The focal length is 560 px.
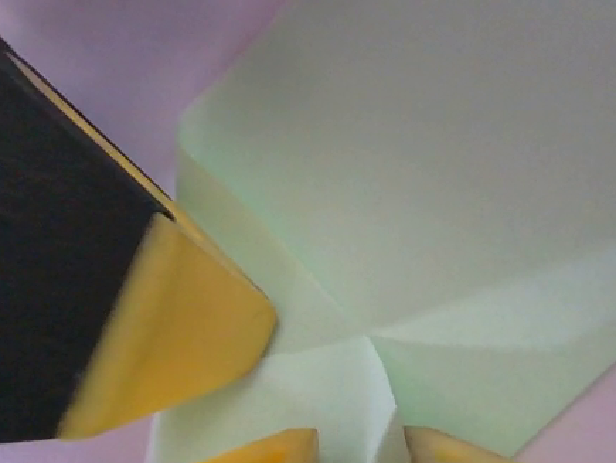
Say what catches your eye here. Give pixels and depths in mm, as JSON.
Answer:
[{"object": "paper", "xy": [497, 160], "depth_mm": 99}]

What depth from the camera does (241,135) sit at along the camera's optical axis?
0.412 feet

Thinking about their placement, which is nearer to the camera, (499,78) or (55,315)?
(55,315)

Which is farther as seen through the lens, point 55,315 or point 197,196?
point 197,196

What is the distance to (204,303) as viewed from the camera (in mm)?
92

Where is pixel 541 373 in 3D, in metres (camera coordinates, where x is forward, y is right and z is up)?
(0.089, 0.039, -0.024)

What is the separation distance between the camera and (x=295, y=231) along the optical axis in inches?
4.52

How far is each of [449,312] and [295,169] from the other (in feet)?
0.144

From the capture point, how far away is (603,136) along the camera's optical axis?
92 millimetres

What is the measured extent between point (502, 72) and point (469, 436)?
0.066m

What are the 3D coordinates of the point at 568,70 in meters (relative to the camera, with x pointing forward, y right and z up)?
(0.097, 0.047, 0.029)

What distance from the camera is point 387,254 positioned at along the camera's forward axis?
0.105 metres

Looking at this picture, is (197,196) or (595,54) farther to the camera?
(197,196)

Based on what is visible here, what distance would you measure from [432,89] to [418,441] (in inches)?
2.56

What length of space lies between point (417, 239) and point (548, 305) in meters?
0.026

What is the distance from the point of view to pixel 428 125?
0.350 ft

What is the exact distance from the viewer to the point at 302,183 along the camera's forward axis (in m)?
0.116

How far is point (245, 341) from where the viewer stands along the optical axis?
0.105 metres
